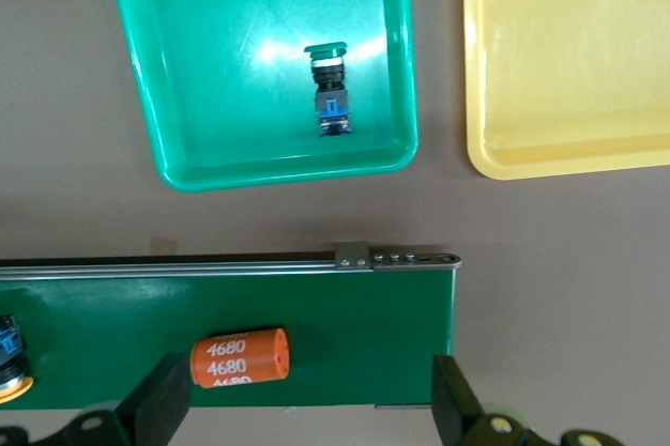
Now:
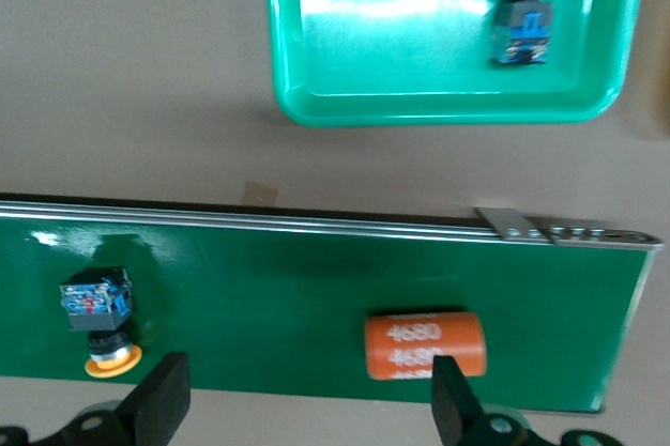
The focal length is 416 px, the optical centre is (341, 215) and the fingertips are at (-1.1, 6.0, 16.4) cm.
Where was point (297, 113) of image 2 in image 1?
[175, 183]
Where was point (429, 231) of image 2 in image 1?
[271, 267]
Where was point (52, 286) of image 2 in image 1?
out of view
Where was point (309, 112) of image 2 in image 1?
[185, 182]
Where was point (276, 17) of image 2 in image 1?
[150, 115]
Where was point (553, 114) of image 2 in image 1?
[371, 168]
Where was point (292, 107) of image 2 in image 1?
[171, 179]
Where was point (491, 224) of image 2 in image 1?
[335, 256]
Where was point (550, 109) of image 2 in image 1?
[369, 164]
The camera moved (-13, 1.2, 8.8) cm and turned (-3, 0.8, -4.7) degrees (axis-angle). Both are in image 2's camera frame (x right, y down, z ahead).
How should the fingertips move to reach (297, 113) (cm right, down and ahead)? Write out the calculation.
In image 1: (175, 183)
Lens distortion: small
With the camera's turn undone = (175, 183) rotated by (3, -0.8, 4.7) degrees = (171, 147)
Disparity in x = 171 - 297 = -126 px
Pixels from centre = 171 - 341 = -170 px
Depth = (focal length * move right - pixels from centre * move ahead) / disparity = (416 * (-13) - (-170) * 8.8) / (-126) = (-5408 - (-1496)) / (-126) = -3912 / (-126) = 31.0 cm
Right of the camera = (x - centre x) * depth / focal length = (297 - 341) * 31.0 / 416 = -3.3 cm
Down from the camera = (y - centre y) * depth / focal length = (113 - 215) * 31.0 / 416 = -7.6 cm
Offset = (right, down, depth) - fingertips = (-3.3, -7.6, 31.0) - (-1.1, 6.0, 16.4) = (-2.2, -13.6, 14.6) cm
Between the fingers? no
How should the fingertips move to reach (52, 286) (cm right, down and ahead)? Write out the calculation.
In image 1: out of view, so can't triangulate
Estimated depth ≈ 32.0 cm
Right of the camera ≈ -22.5 cm
Down from the camera ≈ 5.5 cm
Offset = (right, down, depth) - fingertips = (-22.5, 5.5, 32.0) - (-1.1, 6.0, 16.4) = (-21.4, -0.5, 15.6) cm
Between the fingers? no
